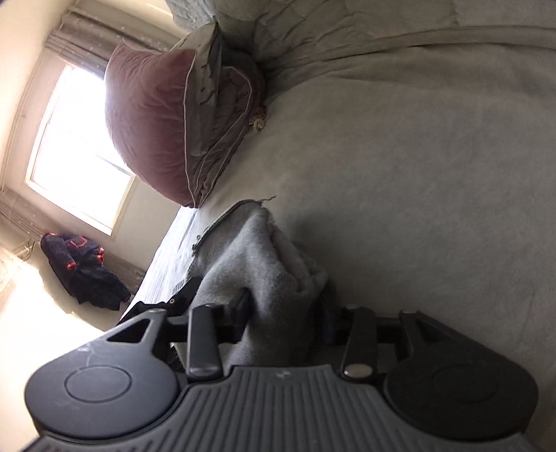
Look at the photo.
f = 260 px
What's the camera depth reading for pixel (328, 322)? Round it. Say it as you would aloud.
Nine centimetres.
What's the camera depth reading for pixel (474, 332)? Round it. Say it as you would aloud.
Seven centimetres.
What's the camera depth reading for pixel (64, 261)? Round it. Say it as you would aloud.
One hundred ninety-seven centimetres.
